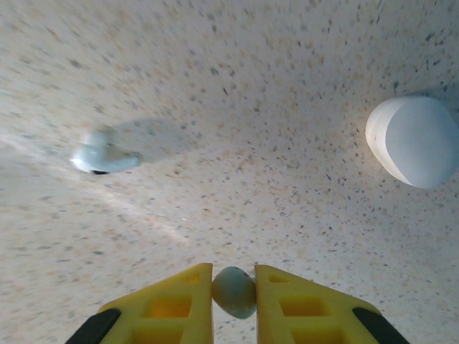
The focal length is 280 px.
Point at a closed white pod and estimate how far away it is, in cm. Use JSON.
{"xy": [414, 141], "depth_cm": 15.4}
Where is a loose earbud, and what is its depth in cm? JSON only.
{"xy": [100, 159], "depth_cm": 14.7}
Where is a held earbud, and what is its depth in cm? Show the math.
Position in the image: (234, 295)
Edges: (221, 307), (251, 278)
Size in the image = sqrt((251 - 221)^2 + (307 - 278)^2) = 42 px
Real size: about 1.3 cm
Depth = focal length * real size / size in the image = 280 * 1.3 / 42 = 8.7 cm
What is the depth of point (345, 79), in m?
0.16
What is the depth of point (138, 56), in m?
0.14
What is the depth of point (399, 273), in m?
0.22
